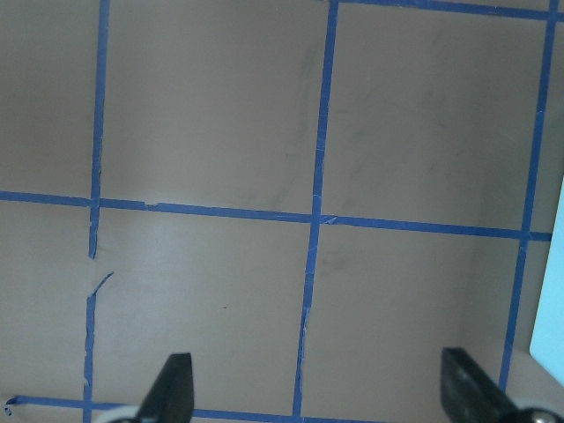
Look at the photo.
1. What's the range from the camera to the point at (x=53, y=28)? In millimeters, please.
Maybe 438 millimeters.
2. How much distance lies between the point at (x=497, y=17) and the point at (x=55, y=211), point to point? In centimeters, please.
About 53.0 centimeters.
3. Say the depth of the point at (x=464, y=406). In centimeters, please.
I'd estimate 12.5 centimeters.
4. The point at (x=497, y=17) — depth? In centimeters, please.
44.0 centimeters, roughly.
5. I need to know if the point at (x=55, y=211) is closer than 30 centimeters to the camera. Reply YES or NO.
NO
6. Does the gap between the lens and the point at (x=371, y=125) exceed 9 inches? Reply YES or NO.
YES
